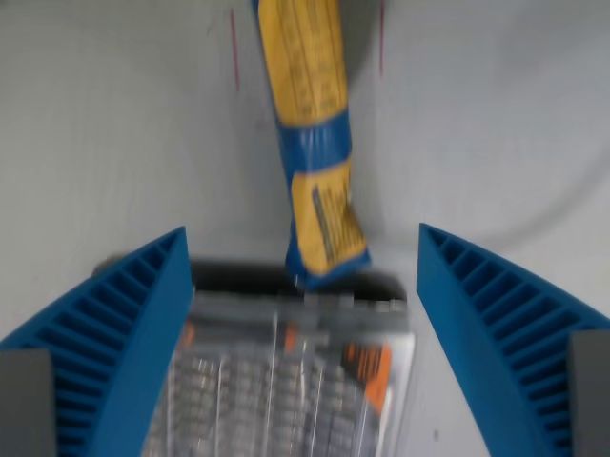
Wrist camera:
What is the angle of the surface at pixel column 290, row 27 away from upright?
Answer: approximately 75 deg
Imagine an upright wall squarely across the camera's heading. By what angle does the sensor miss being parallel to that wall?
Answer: approximately 67 deg
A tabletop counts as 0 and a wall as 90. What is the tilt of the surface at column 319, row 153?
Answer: approximately 5 deg
